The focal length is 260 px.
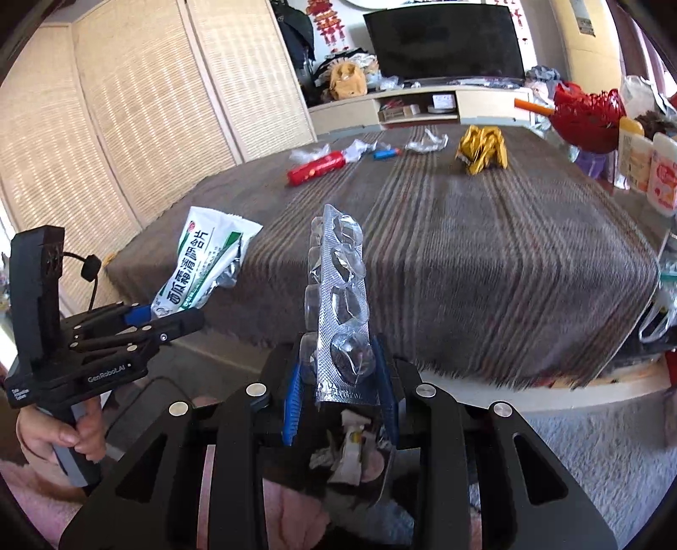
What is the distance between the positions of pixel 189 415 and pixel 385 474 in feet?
1.308

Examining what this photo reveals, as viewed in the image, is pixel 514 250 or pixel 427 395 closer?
pixel 427 395

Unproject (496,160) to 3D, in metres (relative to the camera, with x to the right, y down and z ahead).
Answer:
(0.199, -0.149, 0.260)

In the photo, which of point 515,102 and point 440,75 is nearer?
point 515,102

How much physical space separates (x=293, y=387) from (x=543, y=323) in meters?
0.203

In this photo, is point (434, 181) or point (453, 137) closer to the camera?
point (434, 181)

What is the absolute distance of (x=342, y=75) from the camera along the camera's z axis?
131.5cm

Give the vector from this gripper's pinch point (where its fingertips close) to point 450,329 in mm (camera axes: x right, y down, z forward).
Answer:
(97, 8, 82)

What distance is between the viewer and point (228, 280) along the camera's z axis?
0.196 m

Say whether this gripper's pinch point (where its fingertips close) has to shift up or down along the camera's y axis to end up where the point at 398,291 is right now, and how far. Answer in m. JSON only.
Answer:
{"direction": "up", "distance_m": 0.026}

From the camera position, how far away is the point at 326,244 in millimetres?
129

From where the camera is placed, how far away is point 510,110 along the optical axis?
3.302ft

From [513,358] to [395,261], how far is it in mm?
159

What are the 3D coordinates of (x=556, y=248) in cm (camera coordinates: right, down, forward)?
(16.5, -2.3, 14.5)

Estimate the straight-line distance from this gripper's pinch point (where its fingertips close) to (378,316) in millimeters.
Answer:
106

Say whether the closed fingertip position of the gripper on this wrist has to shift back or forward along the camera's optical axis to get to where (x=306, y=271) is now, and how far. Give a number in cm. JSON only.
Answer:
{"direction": "forward", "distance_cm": 9.1}

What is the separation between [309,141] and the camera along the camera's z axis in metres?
1.179

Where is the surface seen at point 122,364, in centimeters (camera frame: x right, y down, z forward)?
(-11.4, 4.5, 9.7)

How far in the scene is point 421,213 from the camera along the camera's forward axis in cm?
22.5

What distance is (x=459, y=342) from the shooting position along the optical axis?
0.220 metres

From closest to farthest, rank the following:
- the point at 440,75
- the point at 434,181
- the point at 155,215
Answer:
the point at 434,181
the point at 155,215
the point at 440,75

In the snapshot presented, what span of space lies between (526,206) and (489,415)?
21.5 centimetres

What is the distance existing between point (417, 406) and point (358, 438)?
391mm

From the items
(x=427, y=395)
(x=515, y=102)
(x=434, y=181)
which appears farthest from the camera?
(x=515, y=102)

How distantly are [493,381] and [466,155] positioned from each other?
0.873 ft

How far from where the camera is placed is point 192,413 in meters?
0.062

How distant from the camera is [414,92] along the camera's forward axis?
3.988 ft
